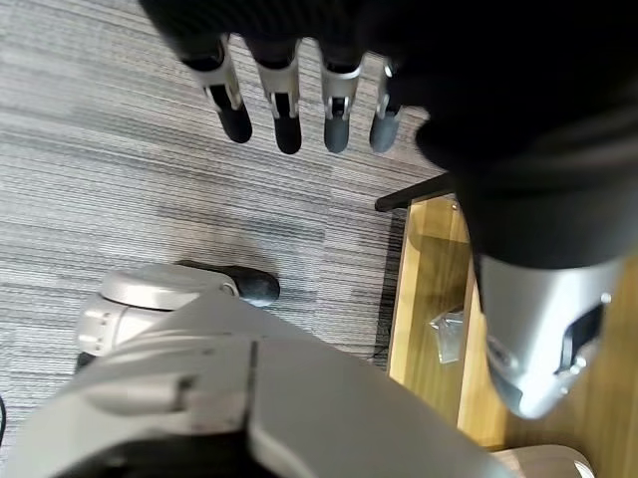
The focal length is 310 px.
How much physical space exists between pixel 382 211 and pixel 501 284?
2.021 feet

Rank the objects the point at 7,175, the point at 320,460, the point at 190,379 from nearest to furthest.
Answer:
the point at 320,460 < the point at 190,379 < the point at 7,175

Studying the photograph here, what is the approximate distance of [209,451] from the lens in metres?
0.07

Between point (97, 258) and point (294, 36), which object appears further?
point (97, 258)

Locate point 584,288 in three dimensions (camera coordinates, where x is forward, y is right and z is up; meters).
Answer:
(0.067, 0.056, -0.007)

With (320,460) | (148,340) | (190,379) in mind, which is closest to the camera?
(320,460)

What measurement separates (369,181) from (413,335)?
33.0 cm

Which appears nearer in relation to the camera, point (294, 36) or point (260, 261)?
point (294, 36)

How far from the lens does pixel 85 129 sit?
508mm

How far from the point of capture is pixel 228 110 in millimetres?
143

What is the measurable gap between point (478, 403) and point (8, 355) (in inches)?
27.66

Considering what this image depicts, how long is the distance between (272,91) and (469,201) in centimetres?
11.3

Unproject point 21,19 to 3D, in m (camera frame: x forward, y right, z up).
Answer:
(0.475, -0.482, 0.377)

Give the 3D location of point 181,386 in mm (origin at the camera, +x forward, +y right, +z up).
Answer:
(90, -41, -37)

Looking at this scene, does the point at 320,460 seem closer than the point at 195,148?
Yes

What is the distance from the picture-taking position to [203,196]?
566mm

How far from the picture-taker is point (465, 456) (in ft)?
0.28

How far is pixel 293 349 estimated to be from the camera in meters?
0.11

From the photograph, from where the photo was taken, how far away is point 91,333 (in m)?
0.20

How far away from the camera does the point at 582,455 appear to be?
0.39 metres

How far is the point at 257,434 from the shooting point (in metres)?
0.07

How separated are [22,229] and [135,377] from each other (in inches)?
22.92

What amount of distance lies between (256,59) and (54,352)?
23.88 inches
